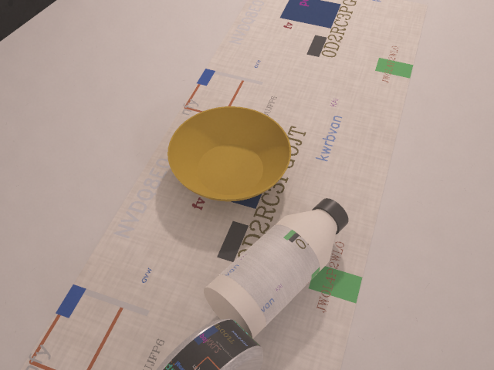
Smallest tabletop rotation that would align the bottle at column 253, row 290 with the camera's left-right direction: 46°
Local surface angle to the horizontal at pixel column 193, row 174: 40°
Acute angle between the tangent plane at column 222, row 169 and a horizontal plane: 0°
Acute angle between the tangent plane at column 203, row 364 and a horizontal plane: 1°
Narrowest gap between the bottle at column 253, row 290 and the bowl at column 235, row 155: 3.3 centimeters
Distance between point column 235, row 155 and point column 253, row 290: 18.0 centimeters
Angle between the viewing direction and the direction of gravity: 37°
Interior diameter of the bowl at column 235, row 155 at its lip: 11.4 centimeters
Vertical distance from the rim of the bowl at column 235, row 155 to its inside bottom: 2.9 centimeters
